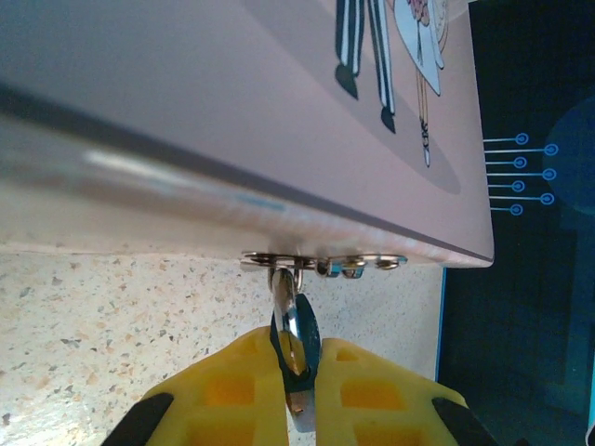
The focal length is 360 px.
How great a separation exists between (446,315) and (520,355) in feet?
0.391

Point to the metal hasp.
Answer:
(321, 262)

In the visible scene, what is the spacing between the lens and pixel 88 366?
0.426 feet

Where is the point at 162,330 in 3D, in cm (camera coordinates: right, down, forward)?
(-5.8, 4.6, 15.5)

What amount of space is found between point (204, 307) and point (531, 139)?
1.894 ft

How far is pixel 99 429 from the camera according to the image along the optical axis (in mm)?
134

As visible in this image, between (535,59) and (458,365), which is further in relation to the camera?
(458,365)

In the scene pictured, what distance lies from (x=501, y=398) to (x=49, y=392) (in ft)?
2.125

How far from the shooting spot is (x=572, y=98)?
1.712ft

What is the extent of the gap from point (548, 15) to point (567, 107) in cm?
14.4

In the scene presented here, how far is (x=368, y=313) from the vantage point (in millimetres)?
336

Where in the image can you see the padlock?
(299,327)

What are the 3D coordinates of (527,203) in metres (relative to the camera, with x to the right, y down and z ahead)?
(0.355, -0.030, 0.553)

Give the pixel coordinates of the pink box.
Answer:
(279, 122)

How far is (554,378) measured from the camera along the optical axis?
1.744ft

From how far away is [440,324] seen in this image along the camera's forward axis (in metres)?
0.593

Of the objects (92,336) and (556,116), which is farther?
(556,116)

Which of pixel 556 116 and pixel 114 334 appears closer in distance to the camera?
pixel 114 334

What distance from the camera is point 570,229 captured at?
1.713 feet

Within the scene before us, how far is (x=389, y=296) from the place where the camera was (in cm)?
37.7
